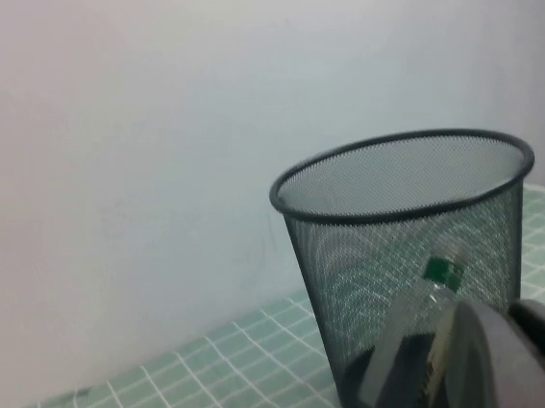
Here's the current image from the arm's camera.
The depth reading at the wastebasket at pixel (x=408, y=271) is 0.488 metres.
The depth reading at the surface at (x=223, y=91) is 0.760 metres.
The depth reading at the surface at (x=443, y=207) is 0.417 metres.
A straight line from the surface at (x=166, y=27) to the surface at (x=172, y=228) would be 0.252 metres long.
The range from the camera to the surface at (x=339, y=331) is 0.541 metres.
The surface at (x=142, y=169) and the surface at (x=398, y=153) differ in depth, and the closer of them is the surface at (x=398, y=153).
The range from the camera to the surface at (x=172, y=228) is 0.766 metres.
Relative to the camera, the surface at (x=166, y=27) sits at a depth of 0.708 metres.
